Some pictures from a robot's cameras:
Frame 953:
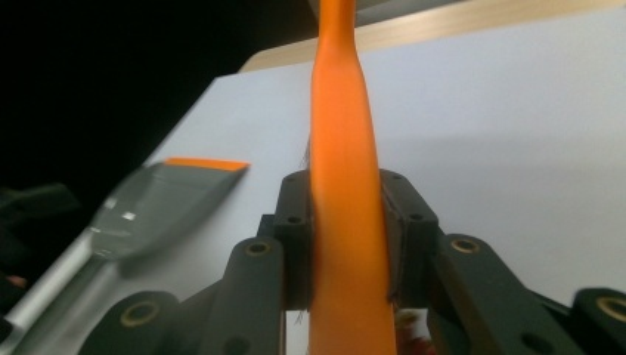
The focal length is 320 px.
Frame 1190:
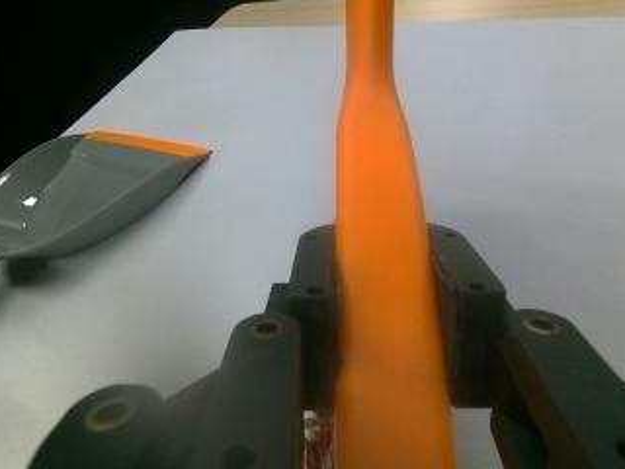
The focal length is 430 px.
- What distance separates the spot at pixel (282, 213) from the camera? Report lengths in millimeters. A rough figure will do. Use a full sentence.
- The spot at pixel (282, 213) has a depth from the camera of 264mm.
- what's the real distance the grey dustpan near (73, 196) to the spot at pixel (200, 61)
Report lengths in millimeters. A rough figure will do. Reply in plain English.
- Straight-line distance, the grey dustpan near (73, 196) to the spot at pixel (200, 61): 195mm.
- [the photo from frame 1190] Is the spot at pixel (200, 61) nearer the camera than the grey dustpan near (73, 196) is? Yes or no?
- No
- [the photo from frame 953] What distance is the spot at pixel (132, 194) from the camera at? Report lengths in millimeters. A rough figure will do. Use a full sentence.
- The camera is separated from the spot at pixel (132, 194) by 413mm.
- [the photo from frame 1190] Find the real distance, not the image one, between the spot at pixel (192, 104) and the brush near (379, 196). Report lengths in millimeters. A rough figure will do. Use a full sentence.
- distance from the spot at pixel (192, 104) to the brush near (379, 196) is roughly 355mm
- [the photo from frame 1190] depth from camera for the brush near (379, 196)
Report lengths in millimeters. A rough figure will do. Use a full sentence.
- From where the picture was taken, the brush near (379, 196) is about 90mm away.
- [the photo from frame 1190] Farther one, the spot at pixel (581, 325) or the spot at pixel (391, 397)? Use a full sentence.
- Comparing the spot at pixel (391, 397) and the spot at pixel (581, 325), the more distant object is the spot at pixel (581, 325).
